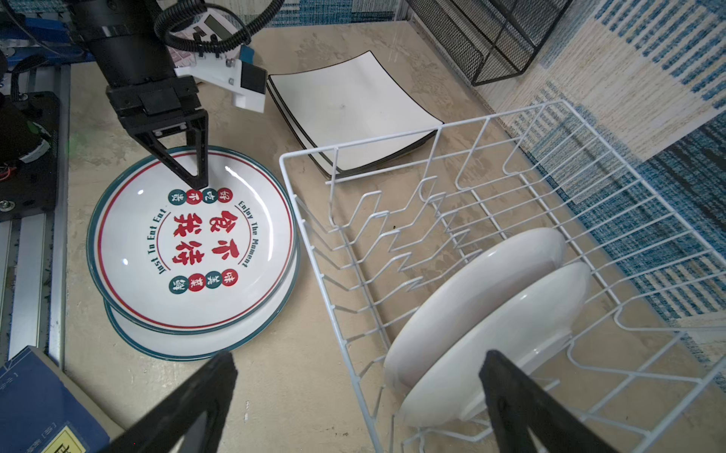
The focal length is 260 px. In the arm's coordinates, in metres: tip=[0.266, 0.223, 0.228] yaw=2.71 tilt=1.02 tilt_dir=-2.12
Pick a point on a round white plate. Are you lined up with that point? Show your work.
Round white plate: pixel (523, 258)
Going straight down, the gripper lands at: (319, 381)
Error right in the image ≈ 0.120 m
Error up in the image ≈ 0.064 m
Image right, in the arm's axes = (cos(yaw), sin(yaw)) = (cos(2.71), sin(2.71)) = (-0.908, 0.418)
Image up, in the arm's axes = (-sin(yaw), cos(yaw)) = (-0.418, -0.908)
Move = error right * image right + error up * image up = 0.120 * (-0.908, 0.418) + 0.064 * (-0.418, -0.908) = (-0.136, -0.008) m
Goal = tip + move = (0.266, 0.223) + (-0.136, -0.008) = (0.130, 0.215) m
Length of the move = sqrt((-0.136)^2 + (-0.008)^2) = 0.136 m
Lined up (within 0.02 m)? 0.136 >= 0.02, so no
